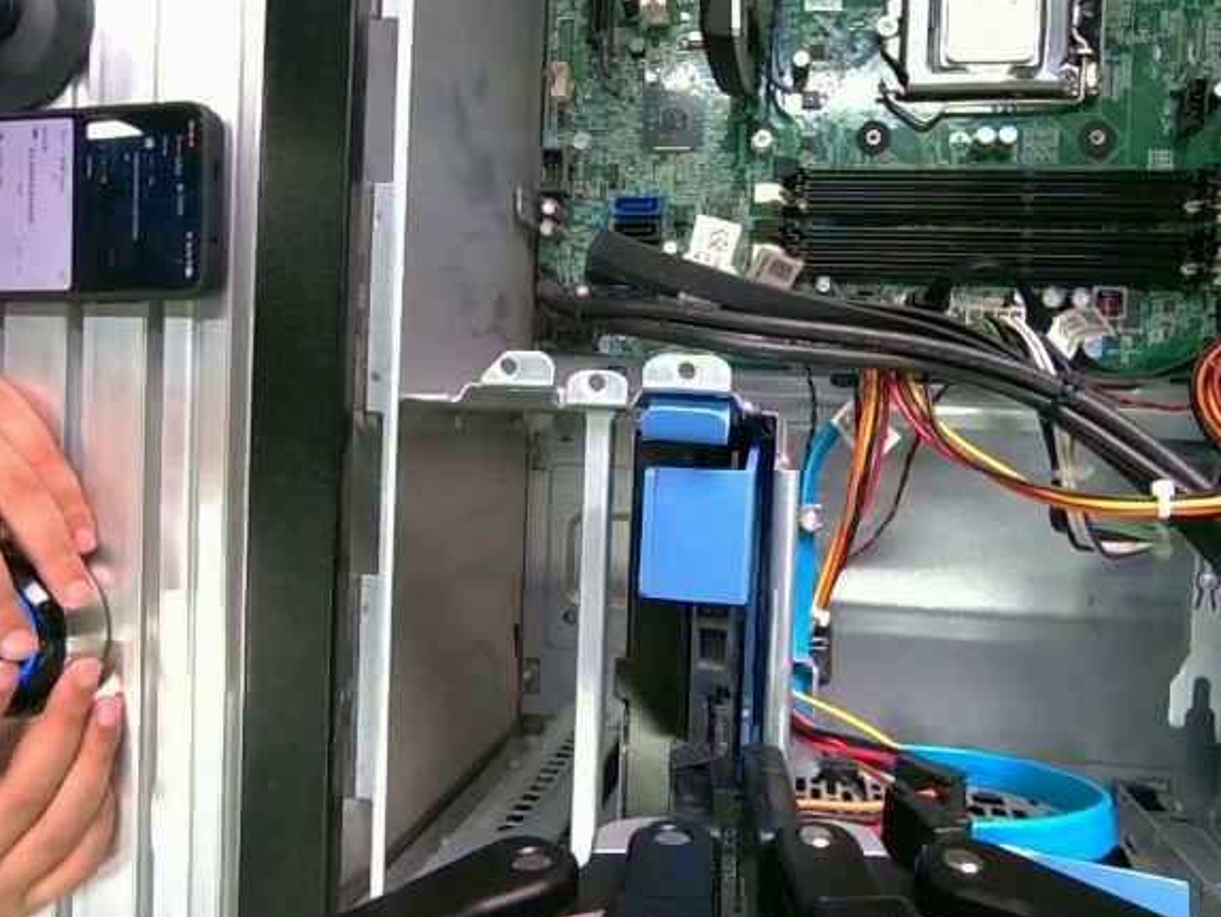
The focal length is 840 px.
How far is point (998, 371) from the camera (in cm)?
23.0
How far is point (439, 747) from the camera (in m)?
0.235
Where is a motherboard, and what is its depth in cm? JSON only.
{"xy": [843, 111], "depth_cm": 29.6}
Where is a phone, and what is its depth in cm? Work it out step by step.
Position in the image: (111, 211)
Edges: (109, 107), (111, 299)
Apparent span = sqrt((111 - 109)^2 + (299 - 107)^2) = 192 px
Real span ≈ 7.9 cm
Distance = focal length * real span / apparent span = 840 * 7.9 / 192 = 34.6 cm
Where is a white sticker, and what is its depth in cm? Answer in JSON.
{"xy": [707, 235], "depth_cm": 23.4}
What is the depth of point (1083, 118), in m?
0.284
